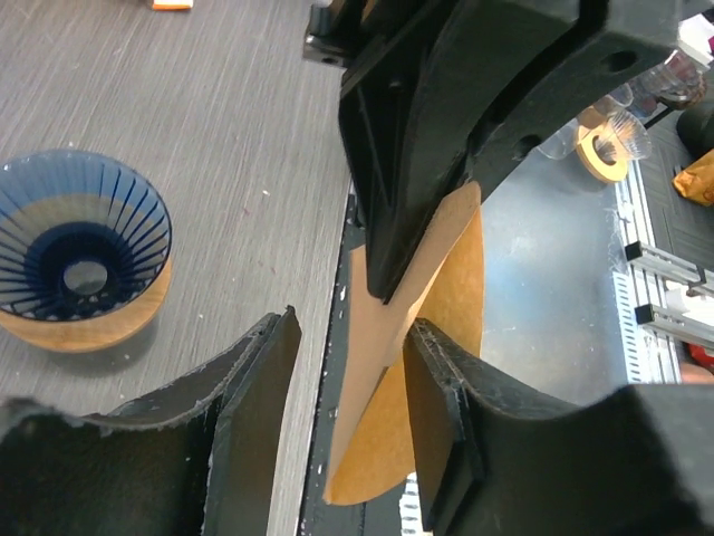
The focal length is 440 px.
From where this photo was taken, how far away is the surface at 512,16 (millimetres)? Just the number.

88

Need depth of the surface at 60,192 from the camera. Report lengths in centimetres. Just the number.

24.4

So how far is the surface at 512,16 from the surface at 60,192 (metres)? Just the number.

0.252

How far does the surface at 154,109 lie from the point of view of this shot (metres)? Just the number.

0.473

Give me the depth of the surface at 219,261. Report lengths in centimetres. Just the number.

44.4

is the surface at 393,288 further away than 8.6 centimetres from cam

Yes

